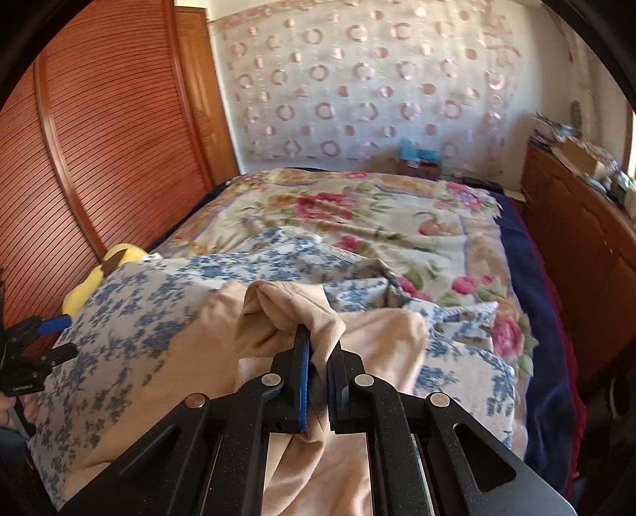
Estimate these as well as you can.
Question: Compare the depth of pixel column 354, row 241 and pixel column 352, row 112. Which is farther? Answer in a sentence.
Answer: Of pixel column 354, row 241 and pixel column 352, row 112, the more distant from the viewpoint is pixel column 352, row 112.

Question: Say the depth of pixel column 425, row 116. A rough figure will do. Answer in a sentence.
Answer: Seen from the camera, pixel column 425, row 116 lies at a depth of 1325 mm.

Question: In this image, is pixel column 384, row 260 over 2000 mm away from the camera? (yes/no)
Answer: no

Question: If I'm looking through this camera, how far away is pixel column 340, row 82? A rough figure will do. Answer in a sentence.
Answer: Relative to the camera, pixel column 340, row 82 sits at a depth of 1364 mm.

Question: Compared with pixel column 495, row 116, is pixel column 402, row 369 farther from the camera? (yes/no)
Answer: no

Question: What's the 3D distance pixel column 402, row 369 to pixel column 354, row 241? A rough figure will do. Answer in a sentence.
Answer: The distance of pixel column 402, row 369 from pixel column 354, row 241 is about 621 mm.

